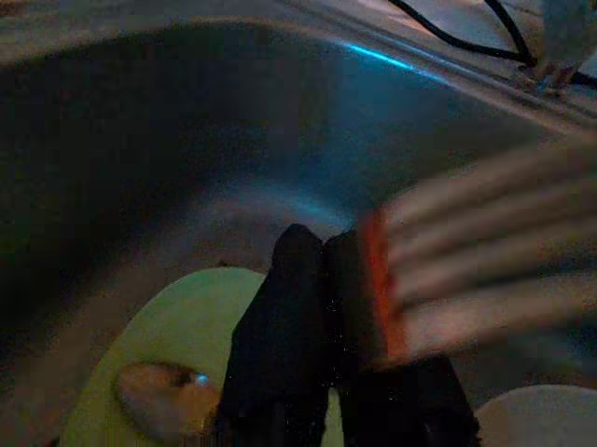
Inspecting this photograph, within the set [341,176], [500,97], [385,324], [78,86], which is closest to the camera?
[385,324]

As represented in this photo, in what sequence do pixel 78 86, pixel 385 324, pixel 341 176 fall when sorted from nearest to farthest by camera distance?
pixel 385 324 → pixel 78 86 → pixel 341 176

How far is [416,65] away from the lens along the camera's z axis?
0.907 feet

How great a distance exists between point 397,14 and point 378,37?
55 mm

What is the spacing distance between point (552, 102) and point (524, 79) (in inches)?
1.08

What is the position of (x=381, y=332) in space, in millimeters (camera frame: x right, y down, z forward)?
(14, 19, 62)

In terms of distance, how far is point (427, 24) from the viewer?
12.49 inches

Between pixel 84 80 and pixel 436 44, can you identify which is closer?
pixel 84 80

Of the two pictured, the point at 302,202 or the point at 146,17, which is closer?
the point at 146,17

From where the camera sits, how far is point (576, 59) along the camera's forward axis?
0.269 m

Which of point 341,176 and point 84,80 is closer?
point 84,80

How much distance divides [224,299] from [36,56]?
17.7 centimetres

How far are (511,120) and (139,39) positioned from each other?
250mm

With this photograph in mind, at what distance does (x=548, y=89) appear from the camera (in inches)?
11.15

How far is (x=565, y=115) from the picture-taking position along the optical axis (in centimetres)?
26.2

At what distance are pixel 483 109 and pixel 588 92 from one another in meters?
0.106

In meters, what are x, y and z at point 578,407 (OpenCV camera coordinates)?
(0.188, 0.127, 0.249)

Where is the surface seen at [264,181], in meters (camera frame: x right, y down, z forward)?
(-0.031, -0.034, 0.343)

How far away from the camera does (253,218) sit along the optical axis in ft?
1.131

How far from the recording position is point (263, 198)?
13.66 inches

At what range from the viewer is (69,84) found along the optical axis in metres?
0.192

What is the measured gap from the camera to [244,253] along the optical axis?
32.1 centimetres

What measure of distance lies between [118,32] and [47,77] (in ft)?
0.166
